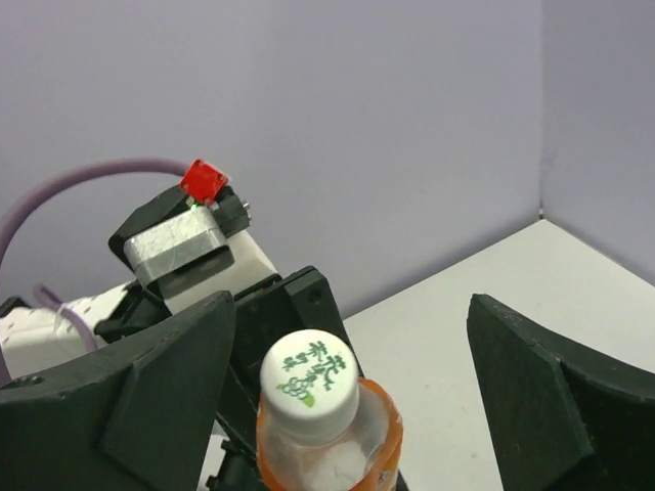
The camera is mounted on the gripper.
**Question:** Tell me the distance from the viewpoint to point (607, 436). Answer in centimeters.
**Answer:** 6.4cm

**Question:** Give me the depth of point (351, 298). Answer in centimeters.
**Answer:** 90.6cm

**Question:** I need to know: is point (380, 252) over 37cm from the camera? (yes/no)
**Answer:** yes

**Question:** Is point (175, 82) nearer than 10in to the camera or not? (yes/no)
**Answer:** no

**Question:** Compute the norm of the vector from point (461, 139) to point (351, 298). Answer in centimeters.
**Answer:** 37.6cm

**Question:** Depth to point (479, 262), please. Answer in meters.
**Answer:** 0.931m

